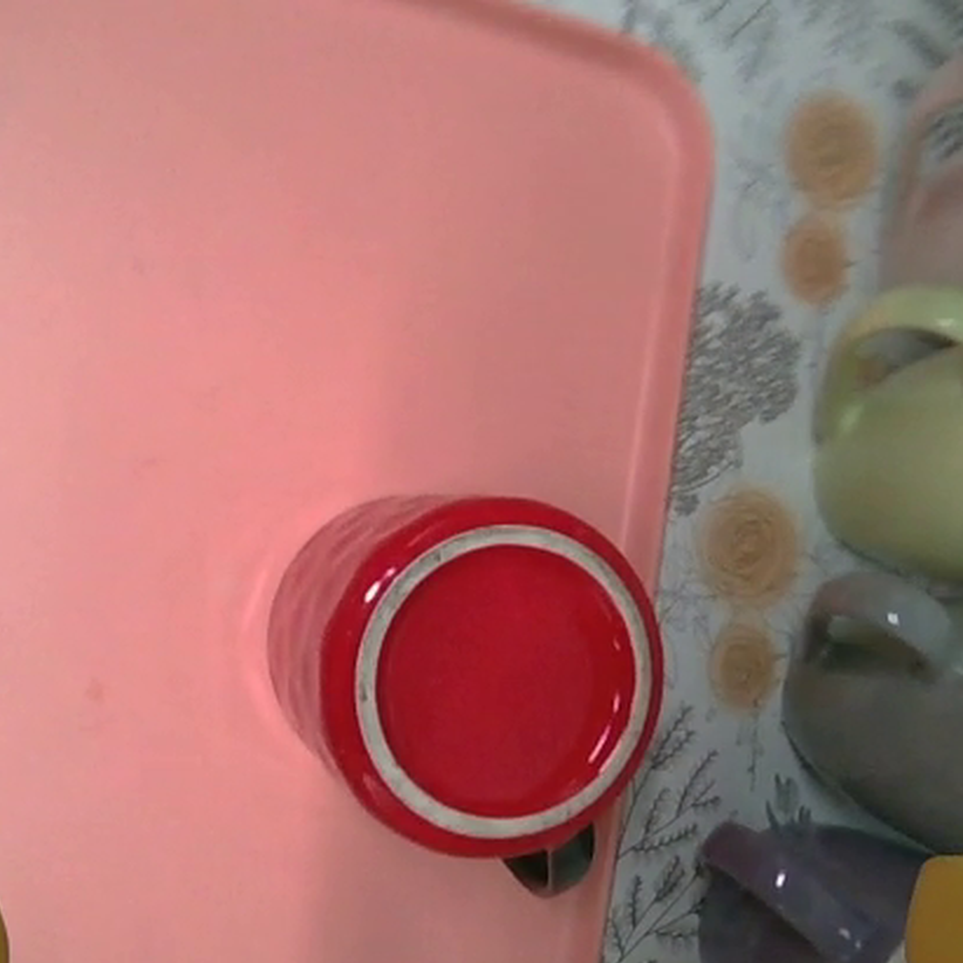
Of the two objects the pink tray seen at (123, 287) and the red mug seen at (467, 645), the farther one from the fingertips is the pink tray.
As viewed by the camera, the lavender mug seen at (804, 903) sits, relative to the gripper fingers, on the right.
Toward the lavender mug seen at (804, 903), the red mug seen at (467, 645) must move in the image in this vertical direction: down.
